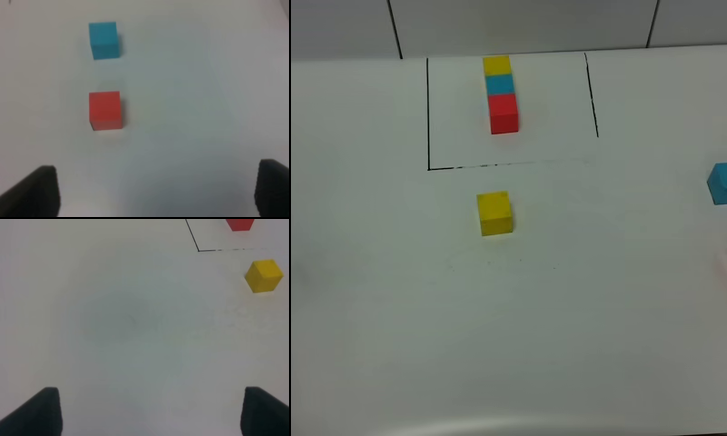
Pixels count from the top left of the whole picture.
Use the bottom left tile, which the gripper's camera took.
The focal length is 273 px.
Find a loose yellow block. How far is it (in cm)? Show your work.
Location: (264, 275)
Edges: (262, 260), (265, 292)
Size in the image = sqrt((265 - 262)^2 + (292 - 260)^2) = 32 px
Real size: about 5.1 cm
Depth = focal length * real size / size in the image = 273 * 5.1 / 32 = 43.5 cm
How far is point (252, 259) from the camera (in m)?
0.510
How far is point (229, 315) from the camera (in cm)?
42.3
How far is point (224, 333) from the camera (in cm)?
40.2
